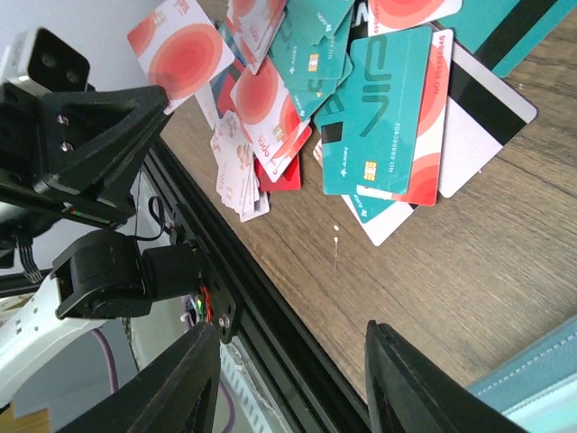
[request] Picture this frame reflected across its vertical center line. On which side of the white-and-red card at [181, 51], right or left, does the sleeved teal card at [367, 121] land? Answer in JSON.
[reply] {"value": "left"}
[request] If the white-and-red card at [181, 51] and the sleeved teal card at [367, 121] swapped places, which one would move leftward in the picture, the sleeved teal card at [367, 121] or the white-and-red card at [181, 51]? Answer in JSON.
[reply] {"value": "the sleeved teal card"}
